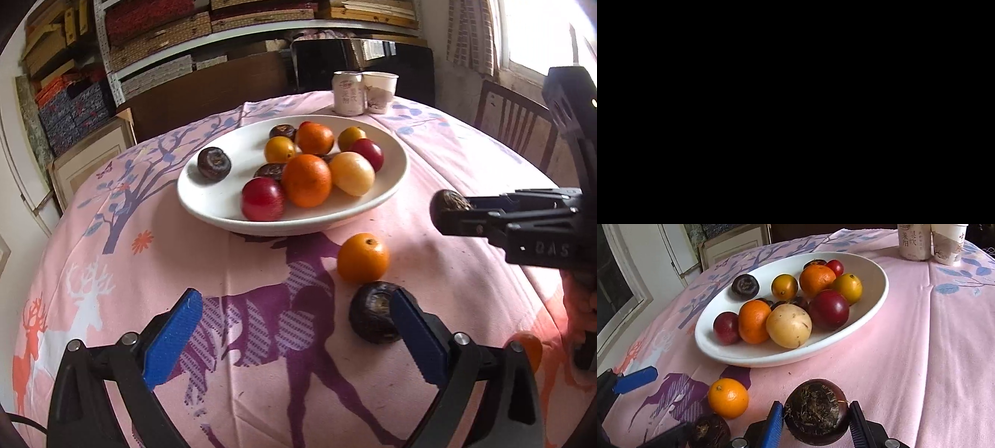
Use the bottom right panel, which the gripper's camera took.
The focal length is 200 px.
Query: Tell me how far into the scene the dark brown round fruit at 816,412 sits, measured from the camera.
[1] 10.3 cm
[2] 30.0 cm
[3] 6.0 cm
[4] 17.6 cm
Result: 1
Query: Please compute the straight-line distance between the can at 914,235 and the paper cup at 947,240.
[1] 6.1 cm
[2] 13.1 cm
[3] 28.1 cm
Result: 1
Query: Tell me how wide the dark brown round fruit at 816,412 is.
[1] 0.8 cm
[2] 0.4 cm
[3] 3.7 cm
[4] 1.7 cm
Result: 3
